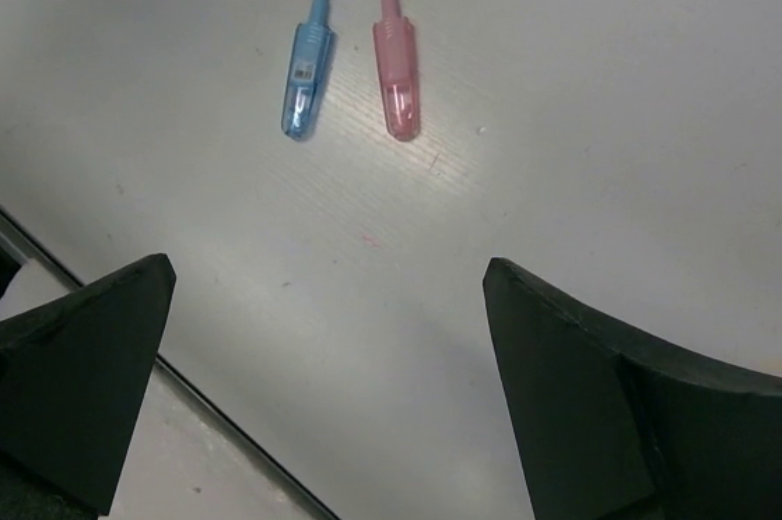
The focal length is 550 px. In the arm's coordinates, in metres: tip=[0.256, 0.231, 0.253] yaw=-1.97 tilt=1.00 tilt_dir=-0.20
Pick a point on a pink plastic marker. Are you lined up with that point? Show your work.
Pink plastic marker: at (395, 34)
Going straight down, the gripper lands at: (441, 259)
Error right in the picture ≈ -0.029 m
Error up in the picture ≈ 0.155 m
Picture right, in the arm's axes = (cos(yaw), sin(yaw)) = (cos(-1.97), sin(-1.97)) = (-0.389, -0.921)
Picture up, in the arm's axes = (-sin(yaw), cos(yaw)) = (0.921, -0.389)
Move = error right * picture right + error up * picture up = -0.029 * (-0.389, -0.921) + 0.155 * (0.921, -0.389) = (0.154, -0.034) m
Goal = tip + move = (0.256, 0.231) + (0.154, -0.034) = (0.410, 0.197) m
Distance to move = sqrt(0.154^2 + (-0.034)^2) = 0.158 m
Lined up (within 0.02 m)? 0.158 >= 0.02, so no
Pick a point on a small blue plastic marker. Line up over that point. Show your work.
Small blue plastic marker: at (314, 35)
Going straight down, the gripper lands at: (441, 259)
Error right in the picture ≈ -0.087 m
Error up in the picture ≈ 0.159 m
Picture right, in the arm's axes = (cos(yaw), sin(yaw)) = (cos(-1.97), sin(-1.97)) = (-0.389, -0.921)
Picture up, in the arm's axes = (-sin(yaw), cos(yaw)) = (0.921, -0.389)
Move = error right * picture right + error up * picture up = -0.087 * (-0.389, -0.921) + 0.159 * (0.921, -0.389) = (0.180, 0.018) m
Goal = tip + move = (0.256, 0.231) + (0.180, 0.018) = (0.436, 0.249) m
Distance to move = sqrt(0.180^2 + 0.018^2) = 0.181 m
Lined up to begin with (within 0.02 m)? 0.181 >= 0.02, so no
